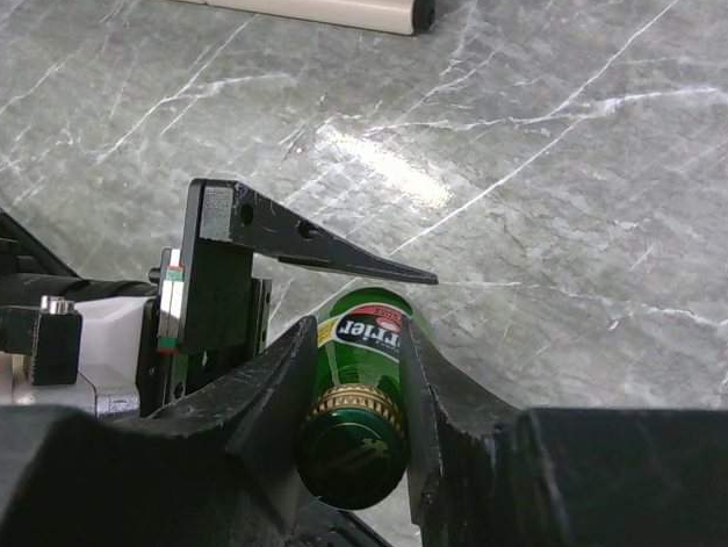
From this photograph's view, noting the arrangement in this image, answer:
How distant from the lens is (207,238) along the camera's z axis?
0.515ft

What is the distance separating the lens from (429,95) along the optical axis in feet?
1.390

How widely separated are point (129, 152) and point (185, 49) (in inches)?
5.07

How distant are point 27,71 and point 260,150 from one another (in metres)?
0.334

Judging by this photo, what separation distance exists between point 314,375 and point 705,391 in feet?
1.299

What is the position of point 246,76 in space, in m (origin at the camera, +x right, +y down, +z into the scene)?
(-0.122, -0.205, 0.474)

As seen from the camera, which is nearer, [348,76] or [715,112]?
[715,112]

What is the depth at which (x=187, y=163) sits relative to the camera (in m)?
0.489

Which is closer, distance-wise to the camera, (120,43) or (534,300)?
(534,300)

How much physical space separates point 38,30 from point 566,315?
671 millimetres

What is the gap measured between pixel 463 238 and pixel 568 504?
1.289 feet

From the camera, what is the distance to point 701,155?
364 mm

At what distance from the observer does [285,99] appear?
46.2 cm

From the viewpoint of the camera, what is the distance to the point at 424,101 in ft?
1.392

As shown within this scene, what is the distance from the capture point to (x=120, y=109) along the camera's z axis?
20.24 inches

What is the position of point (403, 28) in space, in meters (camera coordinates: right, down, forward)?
(0.037, -0.227, 0.418)

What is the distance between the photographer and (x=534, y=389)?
1.287 ft

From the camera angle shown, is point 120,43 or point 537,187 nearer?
point 537,187

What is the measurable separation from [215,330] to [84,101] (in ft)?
1.618

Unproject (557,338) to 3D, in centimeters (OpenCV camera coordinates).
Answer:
(16.7, 5.6, 38.8)

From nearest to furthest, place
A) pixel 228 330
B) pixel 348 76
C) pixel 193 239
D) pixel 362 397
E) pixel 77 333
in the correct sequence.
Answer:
pixel 362 397
pixel 77 333
pixel 193 239
pixel 228 330
pixel 348 76

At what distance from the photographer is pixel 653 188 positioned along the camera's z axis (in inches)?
14.65

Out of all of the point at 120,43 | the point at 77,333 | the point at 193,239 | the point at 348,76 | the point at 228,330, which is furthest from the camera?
the point at 120,43
